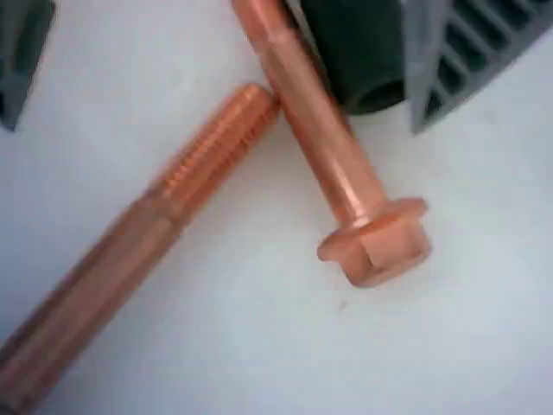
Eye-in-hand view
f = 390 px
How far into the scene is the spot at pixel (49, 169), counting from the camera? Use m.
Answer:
0.183 meters
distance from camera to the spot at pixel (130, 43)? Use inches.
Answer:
6.6 inches
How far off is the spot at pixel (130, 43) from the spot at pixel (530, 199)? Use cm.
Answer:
17.8 centimeters
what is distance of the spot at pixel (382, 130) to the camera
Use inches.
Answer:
6.3 inches
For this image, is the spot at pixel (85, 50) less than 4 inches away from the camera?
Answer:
No
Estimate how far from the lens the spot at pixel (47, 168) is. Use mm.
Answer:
183 millimeters
